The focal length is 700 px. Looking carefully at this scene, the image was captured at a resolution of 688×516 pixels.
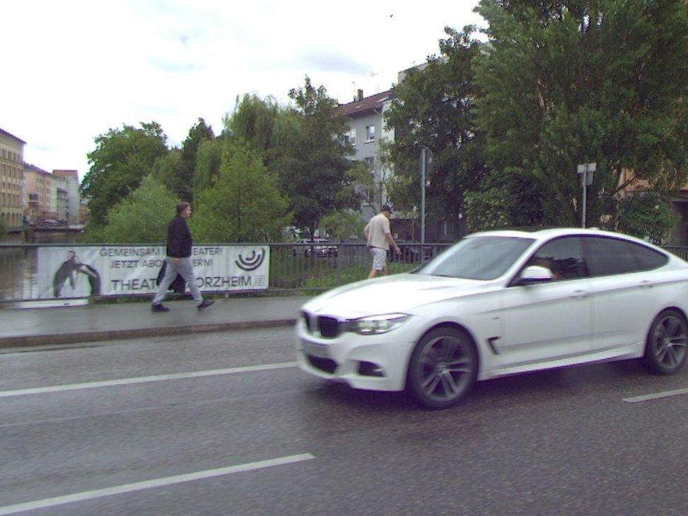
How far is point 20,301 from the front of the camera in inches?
460

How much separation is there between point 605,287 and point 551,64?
60.3 feet

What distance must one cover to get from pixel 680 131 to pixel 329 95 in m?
28.8

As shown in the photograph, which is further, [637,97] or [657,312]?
[637,97]

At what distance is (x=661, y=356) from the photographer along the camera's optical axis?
777cm

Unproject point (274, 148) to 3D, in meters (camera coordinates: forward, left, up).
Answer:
(48.00, 4.67, 7.19)

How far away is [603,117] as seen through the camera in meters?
23.0

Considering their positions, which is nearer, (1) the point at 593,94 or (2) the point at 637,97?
(1) the point at 593,94

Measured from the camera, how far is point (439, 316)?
6.23m

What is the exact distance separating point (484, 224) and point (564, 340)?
2086 centimetres

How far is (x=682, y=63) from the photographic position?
22509mm

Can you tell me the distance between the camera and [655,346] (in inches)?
283

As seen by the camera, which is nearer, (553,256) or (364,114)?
(553,256)

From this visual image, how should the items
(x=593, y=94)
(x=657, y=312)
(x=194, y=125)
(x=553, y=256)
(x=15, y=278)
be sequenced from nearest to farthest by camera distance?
(x=553, y=256) → (x=657, y=312) → (x=15, y=278) → (x=593, y=94) → (x=194, y=125)

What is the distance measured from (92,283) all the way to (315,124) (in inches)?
1454

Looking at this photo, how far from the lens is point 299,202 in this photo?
1773 inches

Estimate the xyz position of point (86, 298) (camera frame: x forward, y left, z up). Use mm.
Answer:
(12127, 4295, -623)

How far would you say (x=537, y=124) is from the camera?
25.6m

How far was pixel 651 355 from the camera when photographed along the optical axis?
7857mm

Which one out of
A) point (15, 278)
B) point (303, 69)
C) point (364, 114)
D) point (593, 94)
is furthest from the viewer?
point (364, 114)

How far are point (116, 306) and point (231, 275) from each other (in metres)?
2.26

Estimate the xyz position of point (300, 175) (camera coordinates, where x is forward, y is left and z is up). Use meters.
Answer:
(45.97, 2.81, 5.28)

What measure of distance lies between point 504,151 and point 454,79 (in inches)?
255
